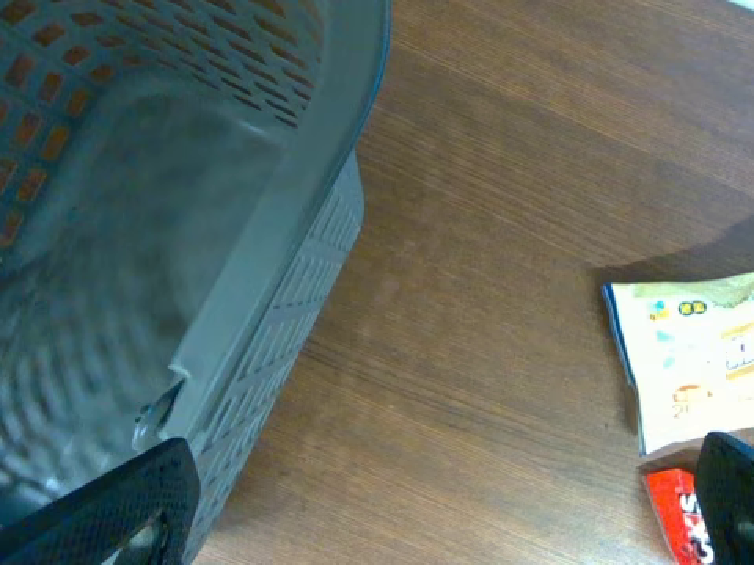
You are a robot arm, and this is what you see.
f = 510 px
In this camera frame, the fingers aim at the grey perforated basket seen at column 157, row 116 once they move up.
